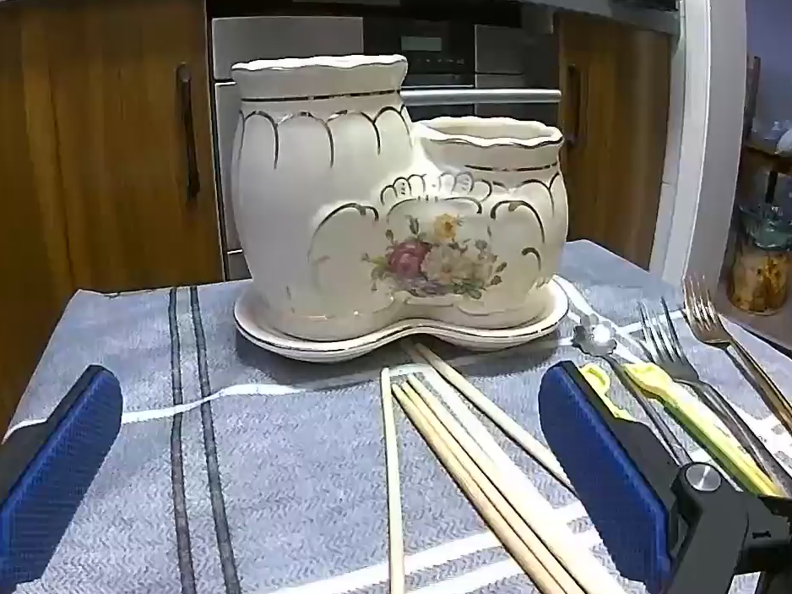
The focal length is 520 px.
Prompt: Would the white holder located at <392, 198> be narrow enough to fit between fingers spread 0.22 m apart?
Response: Yes

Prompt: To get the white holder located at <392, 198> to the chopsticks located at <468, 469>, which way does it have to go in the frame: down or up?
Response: Down

